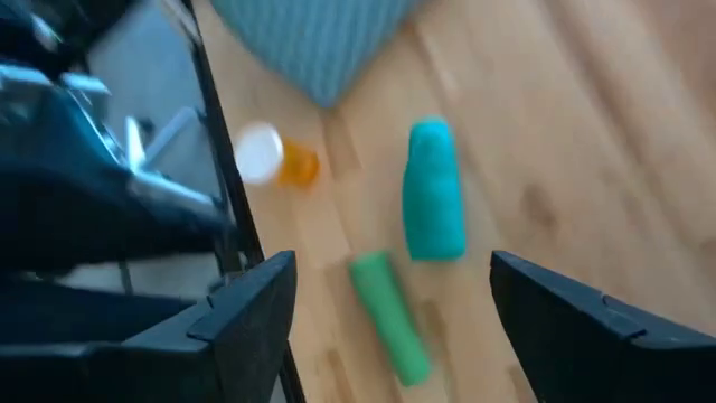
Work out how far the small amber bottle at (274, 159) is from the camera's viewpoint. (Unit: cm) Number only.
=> 29.4
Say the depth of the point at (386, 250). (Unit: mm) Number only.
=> 315
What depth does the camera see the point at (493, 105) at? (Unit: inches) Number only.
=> 11.2
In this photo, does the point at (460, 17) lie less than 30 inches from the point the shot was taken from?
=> Yes
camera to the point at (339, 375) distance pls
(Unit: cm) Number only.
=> 32.4
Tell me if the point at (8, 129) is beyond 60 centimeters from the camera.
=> Yes
